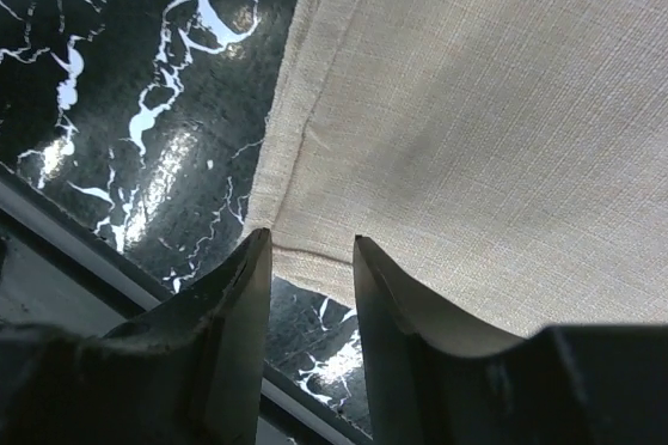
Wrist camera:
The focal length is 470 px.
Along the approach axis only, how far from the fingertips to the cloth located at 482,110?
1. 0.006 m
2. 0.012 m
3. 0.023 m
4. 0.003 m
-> 3
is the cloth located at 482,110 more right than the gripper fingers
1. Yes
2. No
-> 1
